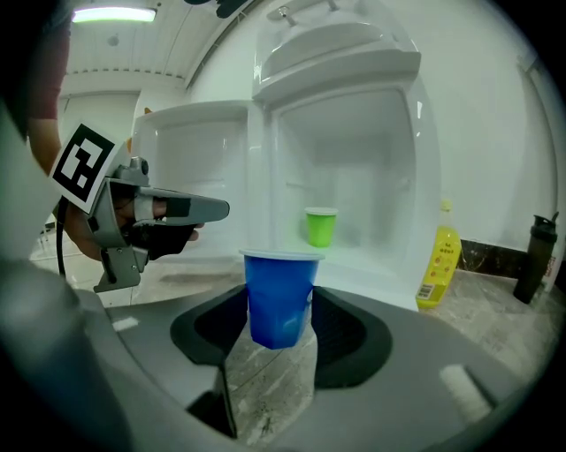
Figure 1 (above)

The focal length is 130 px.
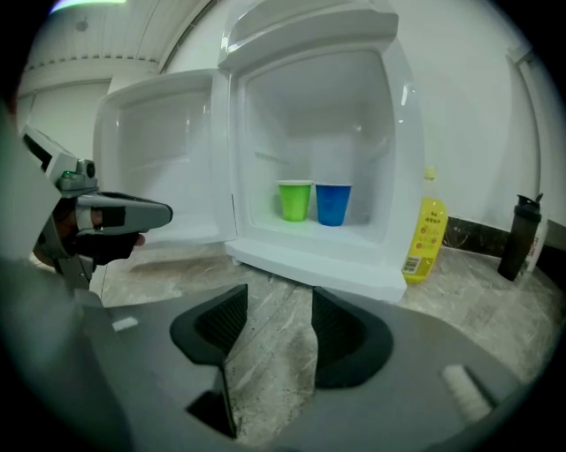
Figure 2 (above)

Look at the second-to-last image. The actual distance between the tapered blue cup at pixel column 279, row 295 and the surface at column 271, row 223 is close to 0.20 m.
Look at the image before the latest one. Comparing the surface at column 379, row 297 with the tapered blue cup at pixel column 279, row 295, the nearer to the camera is the tapered blue cup at pixel column 279, row 295.
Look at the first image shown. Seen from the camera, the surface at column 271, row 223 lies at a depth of 0.27 m.
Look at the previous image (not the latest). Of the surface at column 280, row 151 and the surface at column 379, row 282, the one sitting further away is the surface at column 280, row 151.
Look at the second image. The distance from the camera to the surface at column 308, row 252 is 0.21 m.
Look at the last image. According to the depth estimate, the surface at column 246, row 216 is 0.25 m from the camera.
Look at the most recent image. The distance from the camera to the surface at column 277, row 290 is 0.20 m.
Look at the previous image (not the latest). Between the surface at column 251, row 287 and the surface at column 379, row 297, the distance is 0.20 m.
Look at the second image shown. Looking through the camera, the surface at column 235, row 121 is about 0.20 m away.
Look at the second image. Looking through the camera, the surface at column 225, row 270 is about 0.25 m away.
